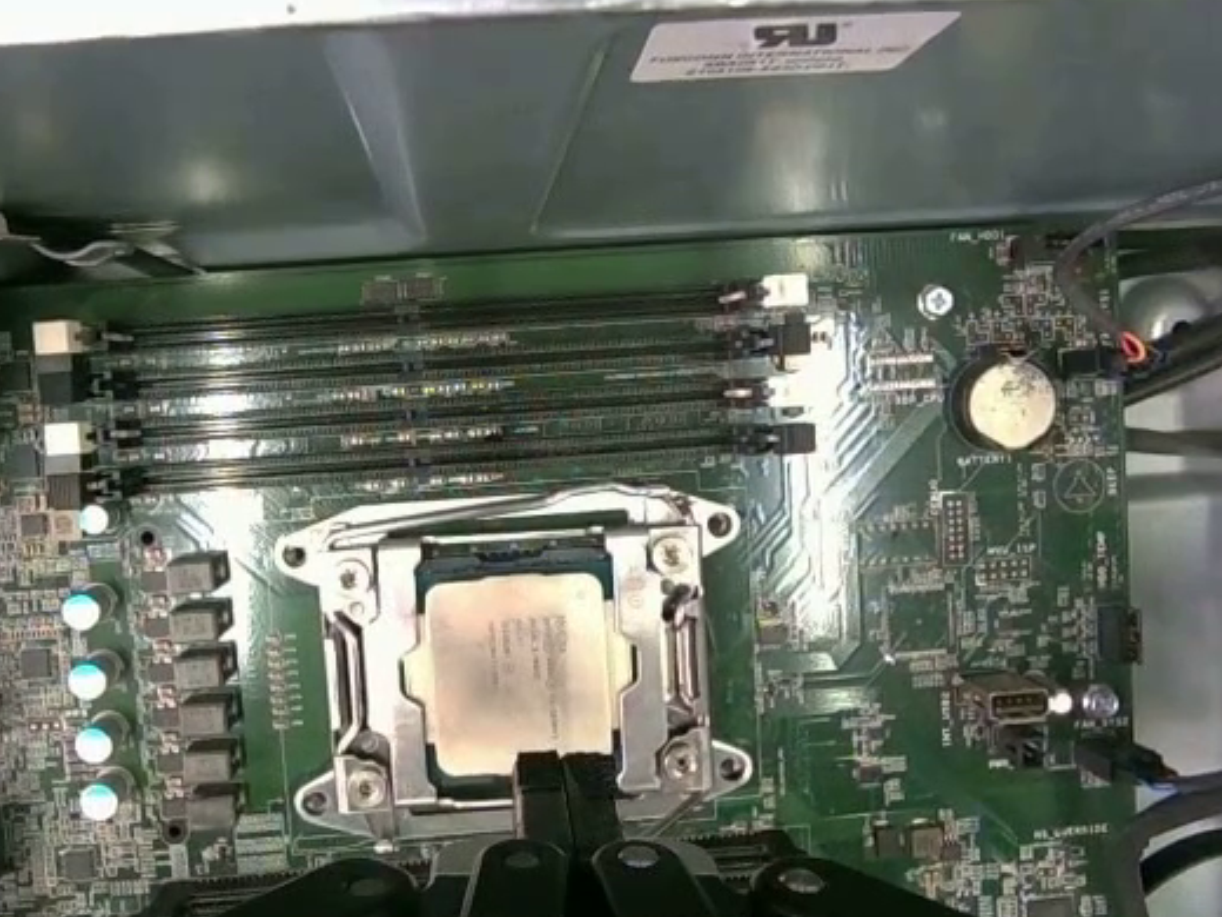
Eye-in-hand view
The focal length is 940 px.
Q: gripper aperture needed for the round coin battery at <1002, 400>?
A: 0.9in
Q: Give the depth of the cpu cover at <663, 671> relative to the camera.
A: 8.0in
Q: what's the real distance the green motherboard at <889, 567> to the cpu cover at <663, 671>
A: 2.3in
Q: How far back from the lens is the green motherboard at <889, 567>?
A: 8.3in
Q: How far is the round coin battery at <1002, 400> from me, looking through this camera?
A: 8.1in
